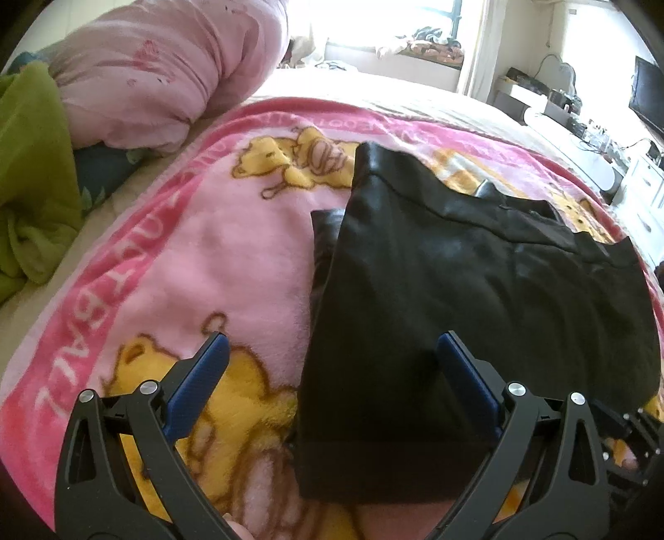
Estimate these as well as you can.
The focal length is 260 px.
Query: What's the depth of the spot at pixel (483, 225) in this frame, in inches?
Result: 7.1 inches
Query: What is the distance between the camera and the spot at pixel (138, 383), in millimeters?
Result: 126 millimeters
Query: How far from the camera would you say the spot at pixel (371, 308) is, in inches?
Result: 4.8 inches
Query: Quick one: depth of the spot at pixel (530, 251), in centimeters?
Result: 16.8 centimeters
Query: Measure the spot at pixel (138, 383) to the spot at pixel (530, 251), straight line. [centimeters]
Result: 31.9 centimeters
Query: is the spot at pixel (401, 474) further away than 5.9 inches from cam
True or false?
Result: false
